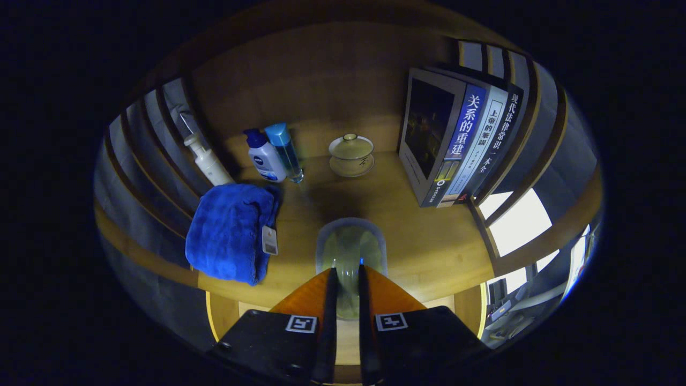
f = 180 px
Give the pixel coordinates of the counter. Format: JSON
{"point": [423, 241]}

From this vantage point, how far off is the white pump bottle? (Unit: inches) Format: JSON
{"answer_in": 10.6}

So how far away from us is the surface at (x=281, y=128) in this picture? (Unit: inches) Format: JSON
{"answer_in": 10.1}

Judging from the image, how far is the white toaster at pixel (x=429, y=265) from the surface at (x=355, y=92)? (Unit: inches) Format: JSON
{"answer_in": null}

Find a blue-capped bottle and give the pixel. Format: JSON
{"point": [285, 150]}

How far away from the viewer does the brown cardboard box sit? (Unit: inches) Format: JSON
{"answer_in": null}

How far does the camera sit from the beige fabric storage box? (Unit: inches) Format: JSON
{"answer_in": null}

What's the range from the camera to the folded blue towel? (Unit: inches) Format: JSON
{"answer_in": 8.5}

